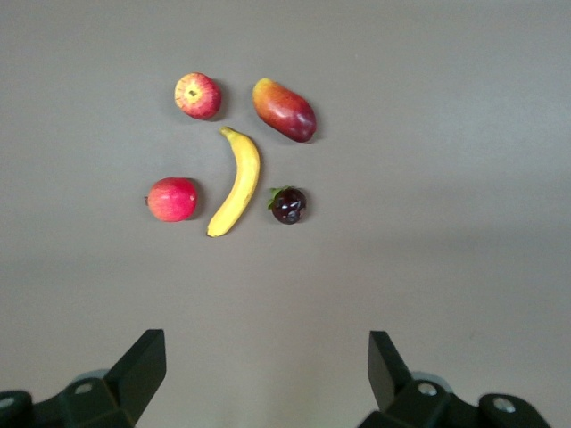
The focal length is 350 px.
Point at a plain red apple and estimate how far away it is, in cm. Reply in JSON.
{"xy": [197, 93], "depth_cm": 53.1}
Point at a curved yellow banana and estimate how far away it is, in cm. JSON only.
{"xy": [244, 151], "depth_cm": 57.0}
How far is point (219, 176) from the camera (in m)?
0.61
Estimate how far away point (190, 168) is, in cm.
61.5
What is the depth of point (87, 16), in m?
0.59
